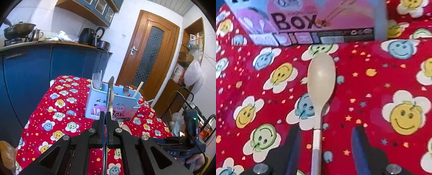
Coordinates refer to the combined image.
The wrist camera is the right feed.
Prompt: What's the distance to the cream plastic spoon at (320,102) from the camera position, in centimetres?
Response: Its depth is about 17.9 centimetres.

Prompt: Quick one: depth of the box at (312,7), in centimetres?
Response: I'd say 18.8 centimetres.

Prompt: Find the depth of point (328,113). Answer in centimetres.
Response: It's about 17.5 centimetres away.

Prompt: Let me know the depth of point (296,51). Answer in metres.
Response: About 0.233 metres.

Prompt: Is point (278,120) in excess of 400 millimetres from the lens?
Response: no

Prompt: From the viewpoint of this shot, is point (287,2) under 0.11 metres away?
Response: no

